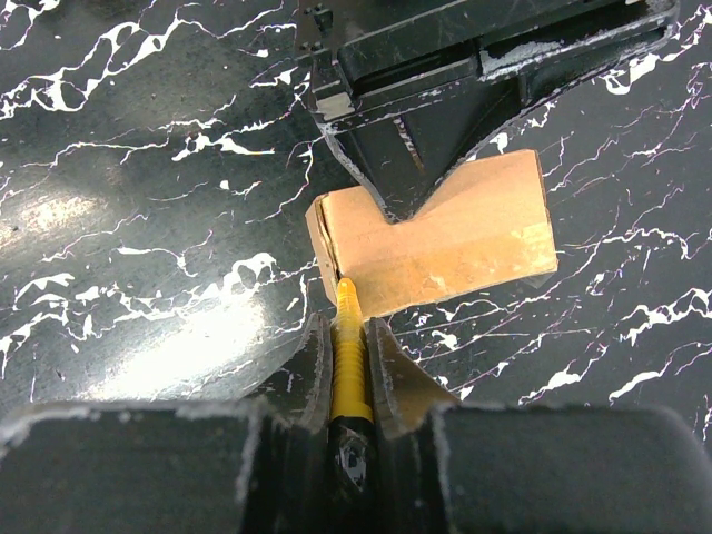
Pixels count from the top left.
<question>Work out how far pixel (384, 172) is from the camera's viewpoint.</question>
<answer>~16.7 cm.</answer>
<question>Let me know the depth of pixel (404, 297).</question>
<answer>~20.8 cm.</answer>
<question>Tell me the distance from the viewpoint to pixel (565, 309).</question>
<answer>~33.6 cm.</answer>
